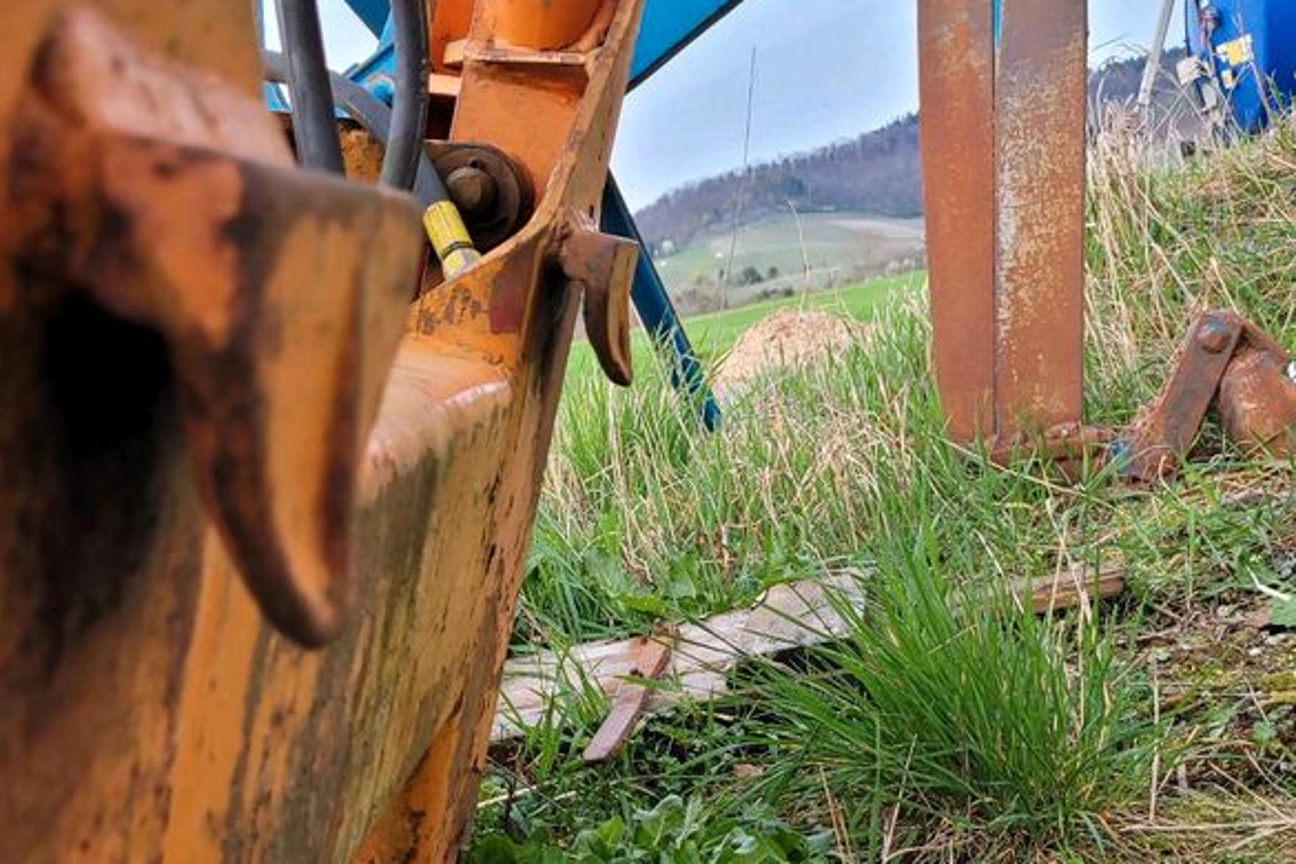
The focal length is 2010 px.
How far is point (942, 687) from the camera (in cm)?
158.4
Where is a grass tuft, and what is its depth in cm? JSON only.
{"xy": [962, 721], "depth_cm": 157.1}
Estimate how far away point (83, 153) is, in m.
0.569
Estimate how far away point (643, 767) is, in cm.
175.4
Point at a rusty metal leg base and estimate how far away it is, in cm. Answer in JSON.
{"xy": [1009, 94], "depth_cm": 236.5}
